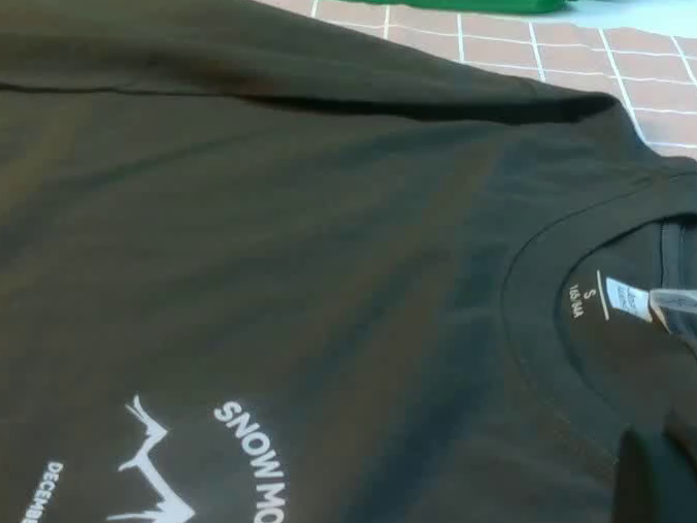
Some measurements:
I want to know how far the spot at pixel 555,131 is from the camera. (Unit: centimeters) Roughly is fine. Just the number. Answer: 47
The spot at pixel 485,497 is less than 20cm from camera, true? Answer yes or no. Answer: No.
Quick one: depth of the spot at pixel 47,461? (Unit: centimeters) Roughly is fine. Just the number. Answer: 29
